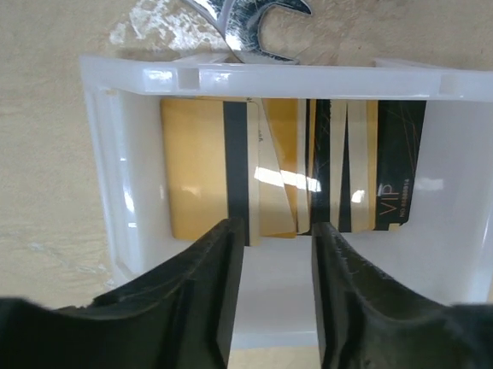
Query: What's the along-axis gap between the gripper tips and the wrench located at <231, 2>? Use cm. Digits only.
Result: 10.2
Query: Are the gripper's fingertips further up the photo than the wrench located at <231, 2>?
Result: no
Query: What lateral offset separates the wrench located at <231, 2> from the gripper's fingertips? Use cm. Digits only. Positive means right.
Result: -2.4
